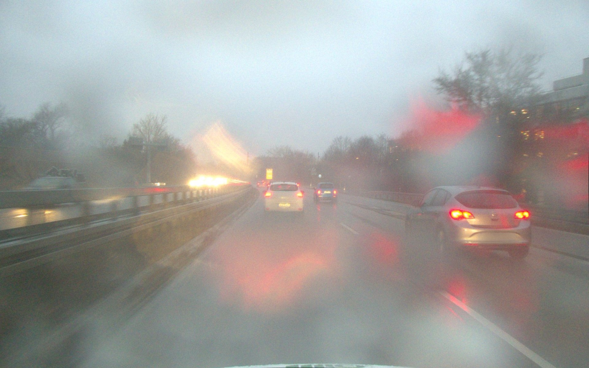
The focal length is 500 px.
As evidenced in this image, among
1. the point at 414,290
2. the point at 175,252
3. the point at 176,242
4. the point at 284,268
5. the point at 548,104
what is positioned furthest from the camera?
the point at 548,104

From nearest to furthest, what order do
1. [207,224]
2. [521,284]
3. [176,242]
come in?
[521,284], [176,242], [207,224]

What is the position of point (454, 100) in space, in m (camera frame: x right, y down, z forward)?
(9.53, -4.71, 30.39)

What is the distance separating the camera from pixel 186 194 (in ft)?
52.6

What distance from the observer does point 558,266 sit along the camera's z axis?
8888 mm

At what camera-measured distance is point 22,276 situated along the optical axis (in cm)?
539

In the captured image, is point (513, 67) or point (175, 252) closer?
point (175, 252)

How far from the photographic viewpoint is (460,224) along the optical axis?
30.6 ft

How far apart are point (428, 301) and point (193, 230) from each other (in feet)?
31.3

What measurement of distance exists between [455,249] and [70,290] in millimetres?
6814

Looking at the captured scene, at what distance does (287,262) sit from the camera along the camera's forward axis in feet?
65.7

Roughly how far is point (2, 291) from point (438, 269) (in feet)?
22.6

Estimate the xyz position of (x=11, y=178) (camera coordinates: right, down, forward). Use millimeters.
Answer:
(-25570, -210, 43954)

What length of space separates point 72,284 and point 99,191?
155 centimetres

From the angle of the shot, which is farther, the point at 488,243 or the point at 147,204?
the point at 147,204

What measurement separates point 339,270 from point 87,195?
430cm

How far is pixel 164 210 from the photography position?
43.4ft

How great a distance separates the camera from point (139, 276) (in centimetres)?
767

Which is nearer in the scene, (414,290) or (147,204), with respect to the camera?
(414,290)

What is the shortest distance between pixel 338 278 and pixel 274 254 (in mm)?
12267

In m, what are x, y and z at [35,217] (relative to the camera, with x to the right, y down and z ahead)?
(-3.27, 0.44, 6.15)

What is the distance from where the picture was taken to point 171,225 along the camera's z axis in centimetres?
1503

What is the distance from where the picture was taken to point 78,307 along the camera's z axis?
5951 millimetres
